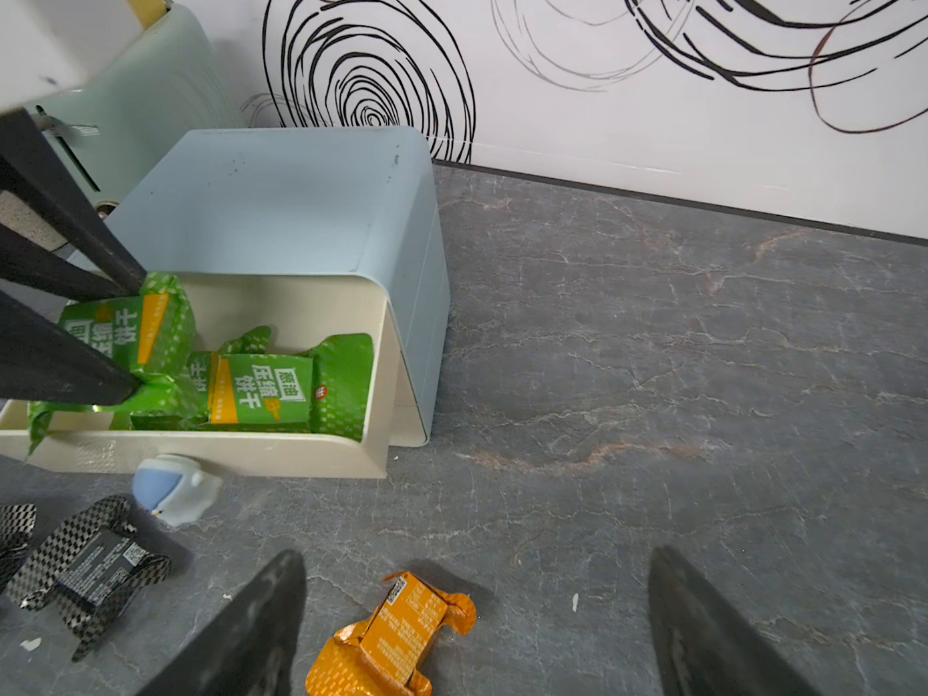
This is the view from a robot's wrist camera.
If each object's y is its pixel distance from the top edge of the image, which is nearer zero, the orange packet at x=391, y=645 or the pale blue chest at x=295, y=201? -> The pale blue chest
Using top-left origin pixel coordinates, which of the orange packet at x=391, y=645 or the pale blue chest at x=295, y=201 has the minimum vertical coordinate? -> The pale blue chest
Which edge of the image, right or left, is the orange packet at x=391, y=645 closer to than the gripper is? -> Left
